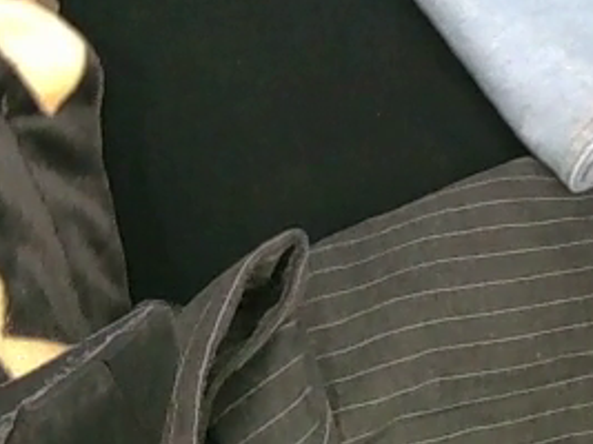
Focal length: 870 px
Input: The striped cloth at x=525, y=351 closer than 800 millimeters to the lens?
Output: Yes.
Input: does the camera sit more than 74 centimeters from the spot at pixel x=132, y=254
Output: No.
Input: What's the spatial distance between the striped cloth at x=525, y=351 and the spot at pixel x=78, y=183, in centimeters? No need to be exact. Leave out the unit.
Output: 18
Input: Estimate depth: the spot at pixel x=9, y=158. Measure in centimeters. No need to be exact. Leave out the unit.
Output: 31
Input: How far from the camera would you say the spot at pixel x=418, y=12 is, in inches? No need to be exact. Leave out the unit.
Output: 16
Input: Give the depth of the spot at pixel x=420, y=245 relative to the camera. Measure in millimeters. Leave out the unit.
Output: 351
